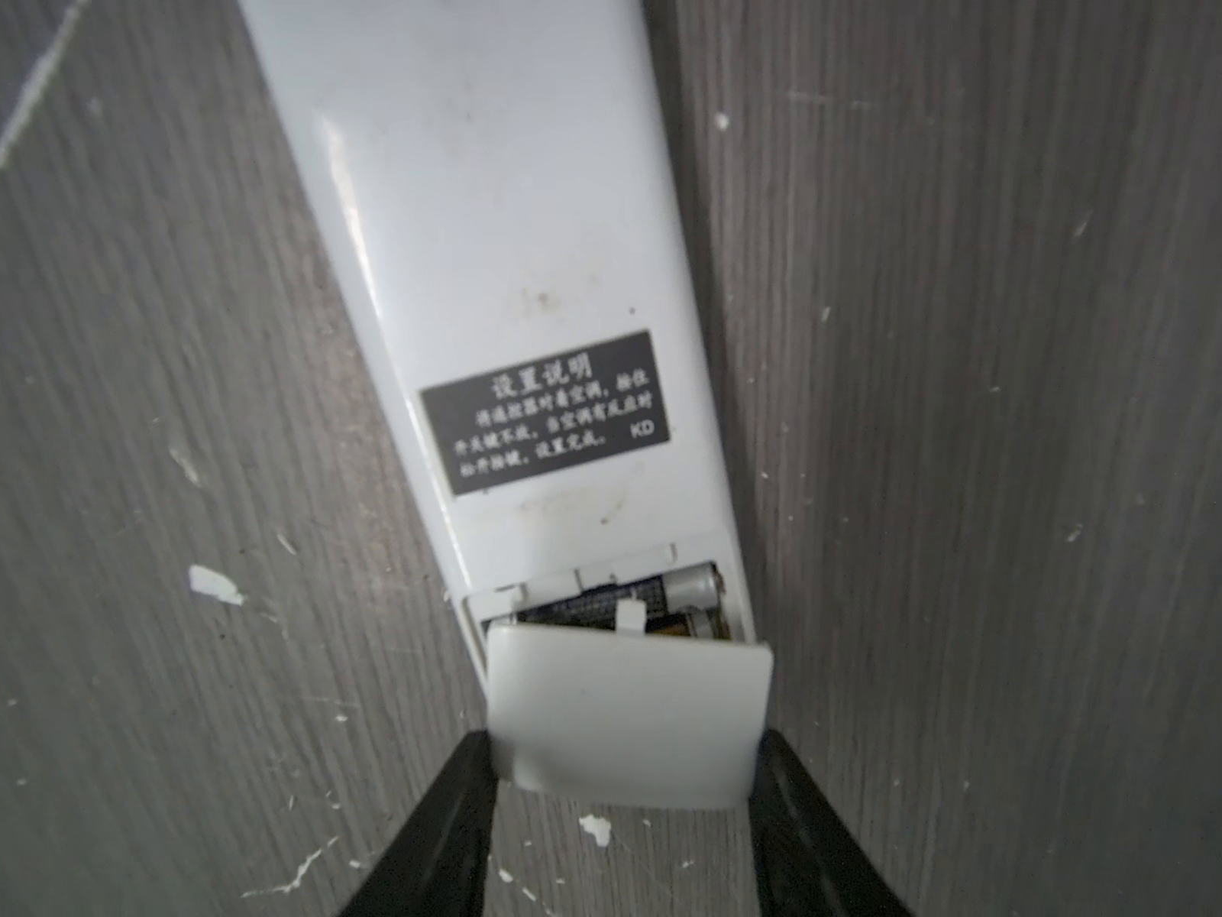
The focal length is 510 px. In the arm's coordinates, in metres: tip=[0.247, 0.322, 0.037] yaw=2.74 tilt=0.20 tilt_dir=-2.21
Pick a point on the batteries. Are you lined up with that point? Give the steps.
Batteries: at (628, 597)
Where the gripper would land: (617, 758)
Offset right in the picture ≈ 0.002 m
Offset up in the picture ≈ 0.028 m
Picture right, in the arm's axes = (cos(yaw), sin(yaw)) = (cos(2.74), sin(2.74)) = (-0.920, 0.391)
Picture up, in the arm's axes = (-sin(yaw), cos(yaw)) = (-0.391, -0.920)
Move = offset right * picture right + offset up * picture up = 0.002 * (-0.920, 0.391) + 0.028 * (-0.391, -0.920) = (-0.013, -0.025) m
New position = tip + move = (0.247, 0.322) + (-0.013, -0.025) = (0.234, 0.297) m
Length of the move = sqrt((-0.013)^2 + (-0.025)^2) = 0.028 m
Lined up (within 0.02 m)? 0.028 >= 0.02, so no
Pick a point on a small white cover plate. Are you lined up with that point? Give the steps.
Small white cover plate: at (628, 708)
Where the gripper would land: (617, 758)
Offset right in the picture ≈ 0.002 m
Offset up in the picture ≈ 0.015 m
Picture right, in the arm's axes = (cos(yaw), sin(yaw)) = (cos(2.74), sin(2.74)) = (-0.920, 0.391)
Picture up, in the arm's axes = (-sin(yaw), cos(yaw)) = (-0.391, -0.920)
Move = offset right * picture right + offset up * picture up = 0.002 * (-0.920, 0.391) + 0.015 * (-0.391, -0.920) = (-0.008, -0.013) m
New position = tip + move = (0.247, 0.322) + (-0.008, -0.013) = (0.239, 0.309) m
Length of the move = sqrt((-0.008)^2 + (-0.013)^2) = 0.015 m
Lined up (within 0.02 m)? 0.015 < 0.02, so yes
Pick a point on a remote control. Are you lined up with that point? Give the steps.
Remote control: at (491, 238)
Where the gripper would land: (617, 758)
Offset right in the picture ≈ -0.018 m
Offset up in the picture ≈ 0.084 m
Picture right, in the arm's axes = (cos(yaw), sin(yaw)) = (cos(2.74), sin(2.74)) = (-0.920, 0.391)
Picture up, in the arm's axes = (-sin(yaw), cos(yaw)) = (-0.391, -0.920)
Move = offset right * picture right + offset up * picture up = -0.018 * (-0.920, 0.391) + 0.084 * (-0.391, -0.920) = (-0.016, -0.084) m
New position = tip + move = (0.247, 0.322) + (-0.016, -0.084) = (0.231, 0.238) m
Length of the move = sqrt((-0.016)^2 + (-0.084)^2) = 0.086 m
Lined up (within 0.02 m)? 0.086 >= 0.02, so no
